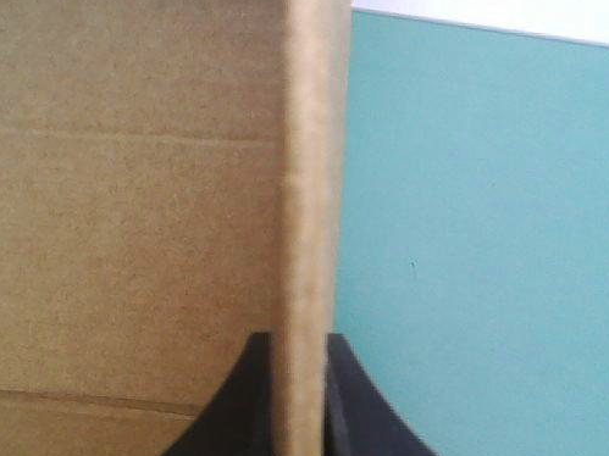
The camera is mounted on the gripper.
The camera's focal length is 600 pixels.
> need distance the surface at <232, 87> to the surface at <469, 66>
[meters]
0.362
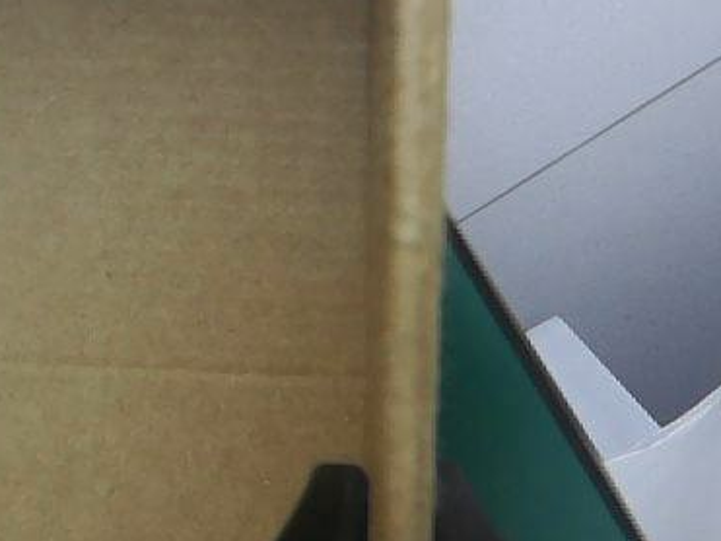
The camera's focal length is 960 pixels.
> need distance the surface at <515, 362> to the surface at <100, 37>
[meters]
0.094
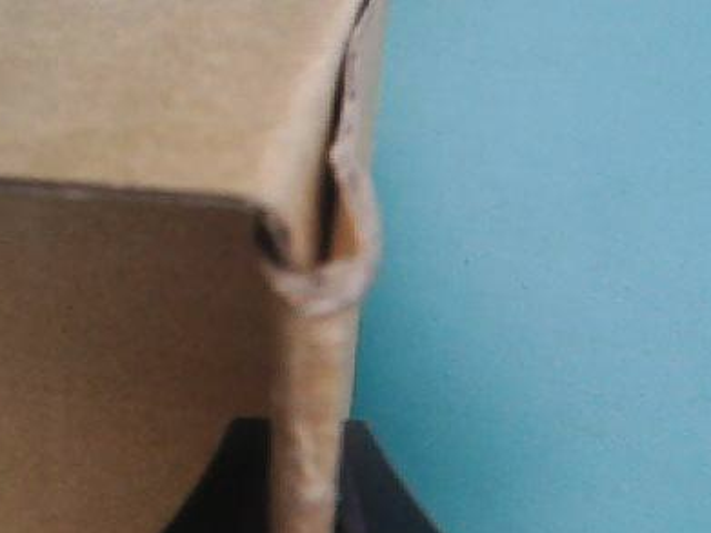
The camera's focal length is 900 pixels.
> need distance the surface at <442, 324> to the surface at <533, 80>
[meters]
0.070
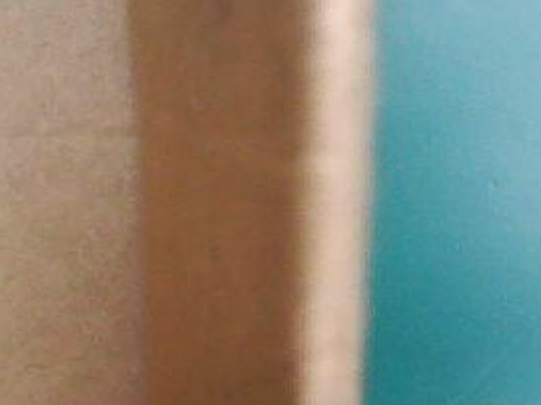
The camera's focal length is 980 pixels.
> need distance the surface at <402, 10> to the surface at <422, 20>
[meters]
0.004
